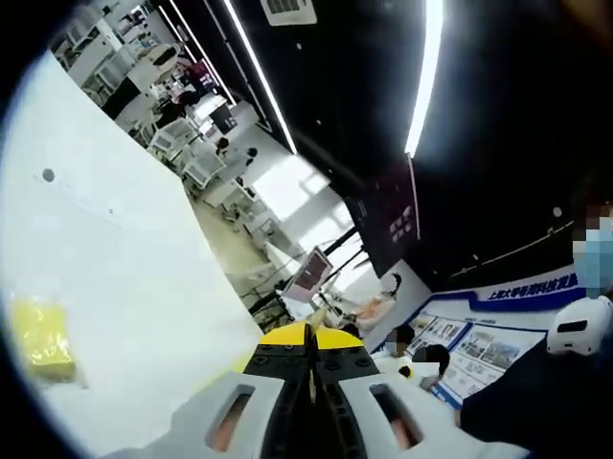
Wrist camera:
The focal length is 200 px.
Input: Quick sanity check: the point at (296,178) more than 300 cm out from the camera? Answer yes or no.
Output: yes
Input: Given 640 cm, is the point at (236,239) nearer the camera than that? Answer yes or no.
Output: yes
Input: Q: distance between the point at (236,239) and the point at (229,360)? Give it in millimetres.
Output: 3863 mm
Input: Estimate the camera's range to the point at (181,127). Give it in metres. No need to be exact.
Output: 1.95 m
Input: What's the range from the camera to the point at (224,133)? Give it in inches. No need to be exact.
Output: 123 in
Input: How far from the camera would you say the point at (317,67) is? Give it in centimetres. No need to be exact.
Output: 240 cm
